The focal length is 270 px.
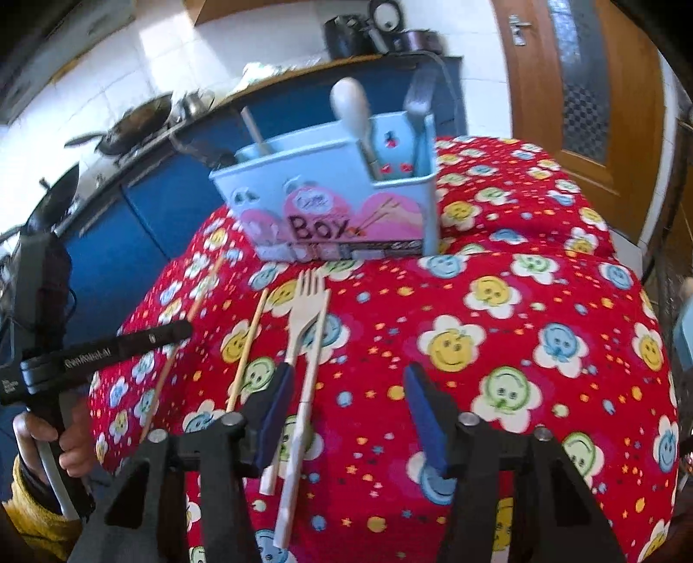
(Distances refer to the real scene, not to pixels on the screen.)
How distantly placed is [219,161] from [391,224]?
0.531 ft

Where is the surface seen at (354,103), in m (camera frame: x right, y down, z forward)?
(0.006, -0.157, 0.169)

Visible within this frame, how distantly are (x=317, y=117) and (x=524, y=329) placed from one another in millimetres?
875

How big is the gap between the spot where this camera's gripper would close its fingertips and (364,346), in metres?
0.040

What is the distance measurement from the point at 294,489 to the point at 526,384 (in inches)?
5.40

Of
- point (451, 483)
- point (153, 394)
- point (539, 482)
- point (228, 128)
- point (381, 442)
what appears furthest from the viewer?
point (228, 128)

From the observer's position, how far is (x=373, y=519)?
3.76 inches

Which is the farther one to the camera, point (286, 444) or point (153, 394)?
point (153, 394)

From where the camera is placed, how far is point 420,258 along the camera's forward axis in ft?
0.680

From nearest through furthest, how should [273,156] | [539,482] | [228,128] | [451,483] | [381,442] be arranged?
[539,482]
[451,483]
[381,442]
[273,156]
[228,128]

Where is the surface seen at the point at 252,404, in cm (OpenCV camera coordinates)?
(-3.4, 3.7, 8.5)

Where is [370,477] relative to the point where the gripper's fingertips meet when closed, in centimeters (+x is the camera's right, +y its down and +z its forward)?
(1.0, 5.2, -1.8)

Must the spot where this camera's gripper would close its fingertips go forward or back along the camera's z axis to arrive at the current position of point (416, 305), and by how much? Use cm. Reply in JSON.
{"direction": "forward", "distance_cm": 4.6}

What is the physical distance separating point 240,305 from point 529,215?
29.0cm

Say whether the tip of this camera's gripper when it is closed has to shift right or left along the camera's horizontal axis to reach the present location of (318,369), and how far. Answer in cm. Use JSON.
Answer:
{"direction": "left", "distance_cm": 1.9}

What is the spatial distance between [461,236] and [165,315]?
0.336 metres

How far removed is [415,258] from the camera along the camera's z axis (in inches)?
8.25

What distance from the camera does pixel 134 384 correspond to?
7.99 inches

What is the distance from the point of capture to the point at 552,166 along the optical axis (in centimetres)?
26.3

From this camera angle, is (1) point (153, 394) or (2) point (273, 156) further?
(1) point (153, 394)

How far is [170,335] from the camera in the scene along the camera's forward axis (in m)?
0.158

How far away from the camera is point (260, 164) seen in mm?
176

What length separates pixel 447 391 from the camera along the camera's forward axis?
5.20 inches

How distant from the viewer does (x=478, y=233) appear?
230 millimetres

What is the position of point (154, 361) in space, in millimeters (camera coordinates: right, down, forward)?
(-199, 63, 216)

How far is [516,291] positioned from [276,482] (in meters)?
0.195

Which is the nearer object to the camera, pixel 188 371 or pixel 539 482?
pixel 539 482
